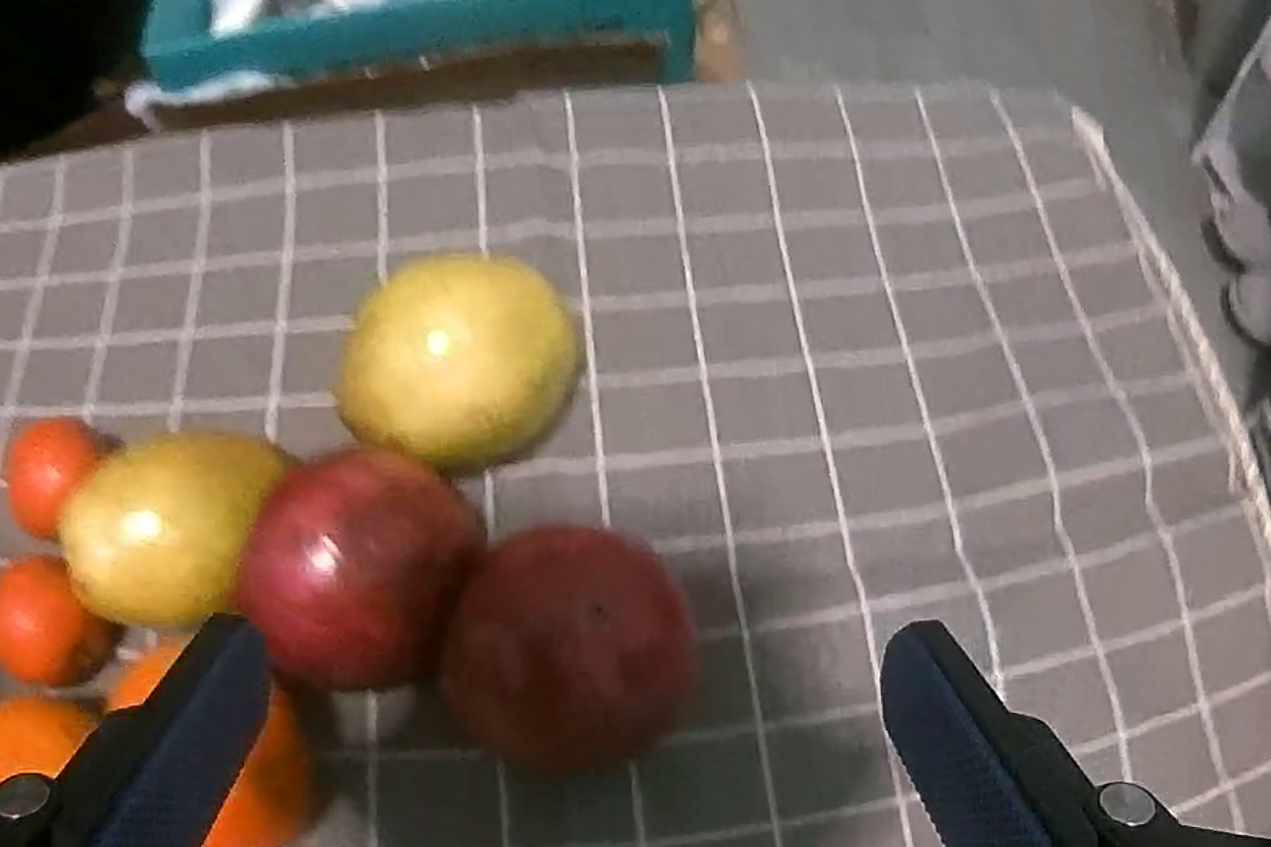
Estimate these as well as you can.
Should the dark red apple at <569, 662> go down or up in the frame in order to reach the teal crate at <650, 3>?
Up.
Versus the dark red apple, is the teal crate at <650, 3> closer or farther in camera depth?
Farther.
I'm curious, is the dark red apple wider than 1 inch? (yes/no)
Yes.
